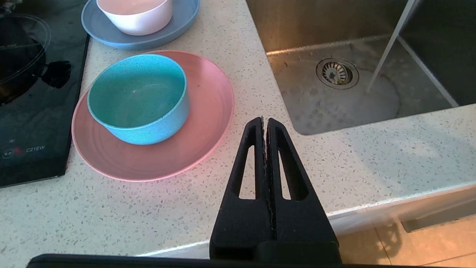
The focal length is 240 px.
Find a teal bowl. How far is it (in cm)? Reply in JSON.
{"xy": [138, 95], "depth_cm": 33.3}
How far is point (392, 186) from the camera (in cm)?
28.1
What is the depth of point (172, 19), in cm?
42.8
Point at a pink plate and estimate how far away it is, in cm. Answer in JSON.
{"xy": [128, 162], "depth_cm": 29.5}
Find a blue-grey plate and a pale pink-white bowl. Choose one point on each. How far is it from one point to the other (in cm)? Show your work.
Blue-grey plate: at (98, 25), depth ~ 40.2 cm
Pale pink-white bowl: at (139, 17), depth ~ 37.0 cm
Difference across the image ~ 8.2 cm
Depth difference = 40.2 - 37.0 = 3.2 cm
Distance = sqrt(difference across the image**2 + depth difference**2) = sqrt(8.2**2 + 3.2**2) = 8.8 cm
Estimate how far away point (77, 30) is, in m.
0.42
